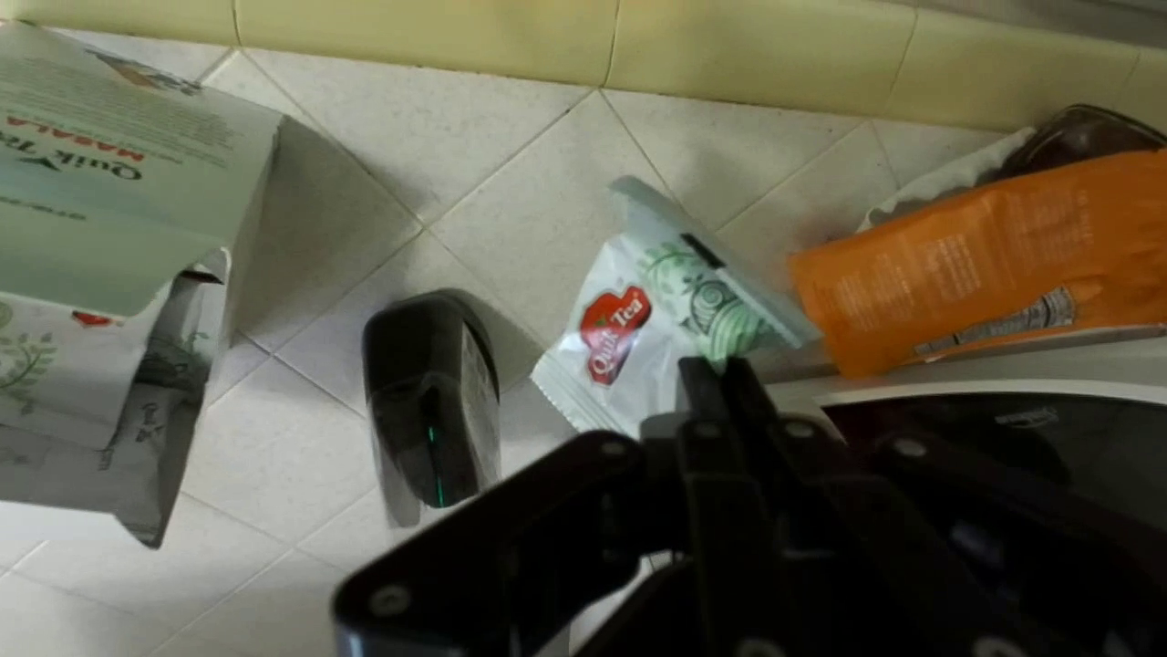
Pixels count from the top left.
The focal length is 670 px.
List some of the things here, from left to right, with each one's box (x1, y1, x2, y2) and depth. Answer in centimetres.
white tea packet: [0, 284, 170, 449], 23.6 cm
white tea packet: [0, 384, 185, 540], 25.2 cm
black plastic bottle: [363, 290, 500, 527], 29.0 cm
white appliance: [767, 336, 1167, 530], 42.4 cm
orange bag: [789, 151, 1167, 377], 33.1 cm

